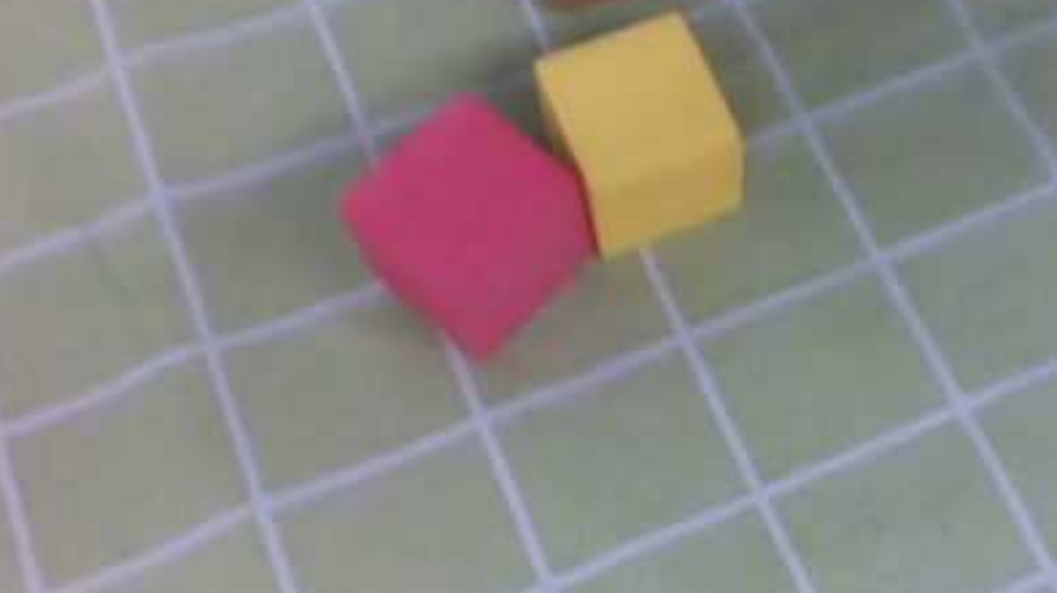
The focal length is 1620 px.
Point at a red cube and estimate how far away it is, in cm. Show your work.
Pixel: (467, 219)
Endpoints: (398, 146), (549, 297)
Apparent size = √((549 − 398)² + (297 − 146)²) = 214 px
Actual size ≈ 4.8 cm
Depth = focal length × actual size / apparent size = 1620 × 4.8 / 214 = 36.3 cm
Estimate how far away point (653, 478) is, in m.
0.354
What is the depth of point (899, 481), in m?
0.354
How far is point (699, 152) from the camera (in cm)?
35.3
